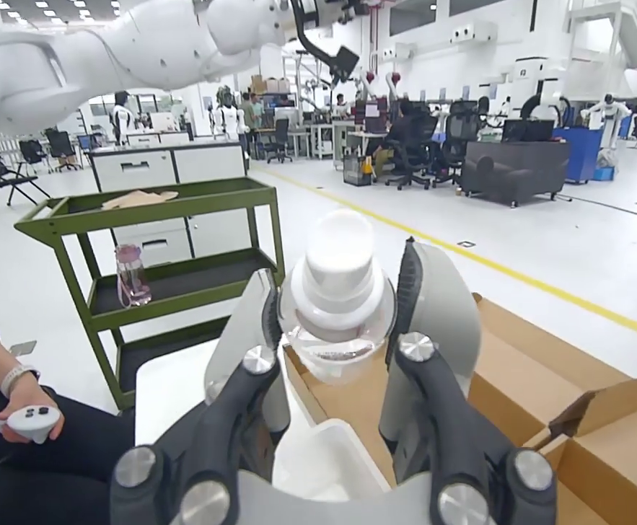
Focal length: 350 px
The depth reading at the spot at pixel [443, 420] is 0.069 m.
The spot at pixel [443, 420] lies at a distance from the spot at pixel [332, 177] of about 5.252 m.
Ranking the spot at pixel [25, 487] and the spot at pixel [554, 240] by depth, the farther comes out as the spot at pixel [554, 240].
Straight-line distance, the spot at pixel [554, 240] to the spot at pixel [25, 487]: 3.045 m.
